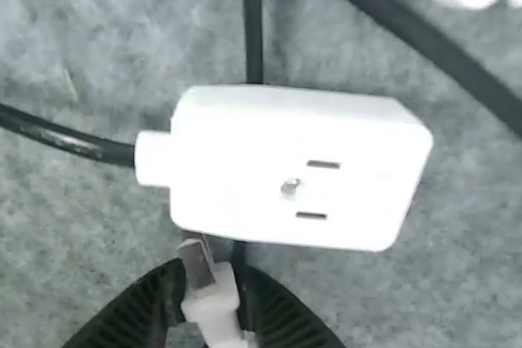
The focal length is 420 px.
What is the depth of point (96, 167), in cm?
11.1
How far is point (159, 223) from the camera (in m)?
0.12
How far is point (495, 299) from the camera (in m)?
0.12
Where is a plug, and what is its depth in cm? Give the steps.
Location: (259, 163)
Endpoints: (135, 153), (420, 177)
Span in the image = sqrt((420 - 135)^2 + (177 - 153)^2) = 286 px
Physical span ≈ 5.8 cm
Distance = focal length * physical span / span in the image = 420 * 5.8 / 286 = 8.5 cm
